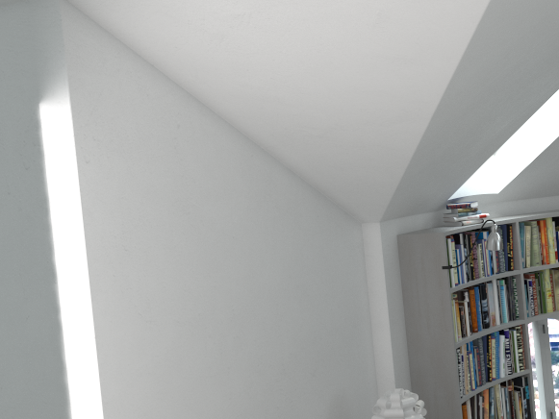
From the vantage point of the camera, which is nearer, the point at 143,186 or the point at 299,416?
the point at 143,186

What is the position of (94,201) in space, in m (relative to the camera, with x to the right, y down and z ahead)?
(-0.73, -0.03, 3.47)

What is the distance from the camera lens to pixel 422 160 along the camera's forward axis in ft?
15.5

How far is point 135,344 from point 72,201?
66 centimetres

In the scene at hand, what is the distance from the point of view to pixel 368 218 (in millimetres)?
5563

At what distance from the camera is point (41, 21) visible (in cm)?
343

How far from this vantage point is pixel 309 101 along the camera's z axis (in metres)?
4.02

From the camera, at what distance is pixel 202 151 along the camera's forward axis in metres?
4.14

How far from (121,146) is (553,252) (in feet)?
13.3

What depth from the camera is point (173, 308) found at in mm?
3865

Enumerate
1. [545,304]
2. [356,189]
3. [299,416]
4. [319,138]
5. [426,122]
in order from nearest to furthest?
[426,122]
[319,138]
[299,416]
[356,189]
[545,304]

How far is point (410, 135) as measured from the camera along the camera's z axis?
426 cm

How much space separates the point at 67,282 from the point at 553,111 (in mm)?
3933

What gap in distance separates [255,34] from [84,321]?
52.6 inches

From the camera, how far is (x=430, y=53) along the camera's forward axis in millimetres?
3464

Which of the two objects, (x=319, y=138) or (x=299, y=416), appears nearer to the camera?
(x=319, y=138)

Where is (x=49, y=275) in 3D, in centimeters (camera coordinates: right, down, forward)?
(-92, 26, 351)

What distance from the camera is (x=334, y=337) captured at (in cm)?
521

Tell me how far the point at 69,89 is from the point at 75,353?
104 cm

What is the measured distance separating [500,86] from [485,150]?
1330 mm

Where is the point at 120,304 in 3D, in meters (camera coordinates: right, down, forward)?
(-0.65, 0.39, 3.57)

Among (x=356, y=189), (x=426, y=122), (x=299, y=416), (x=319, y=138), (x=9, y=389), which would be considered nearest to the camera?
(x=9, y=389)
